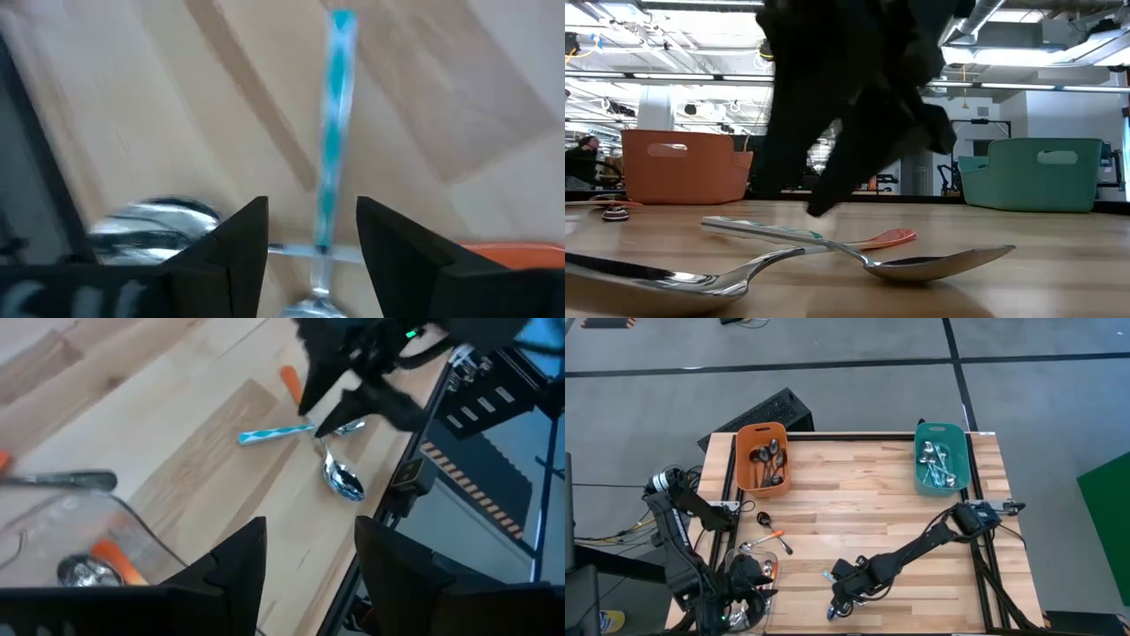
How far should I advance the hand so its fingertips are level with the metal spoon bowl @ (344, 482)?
About 23.7 centimetres along the axis.

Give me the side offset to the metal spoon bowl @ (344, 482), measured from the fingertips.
My estimate is 6.2 centimetres right.

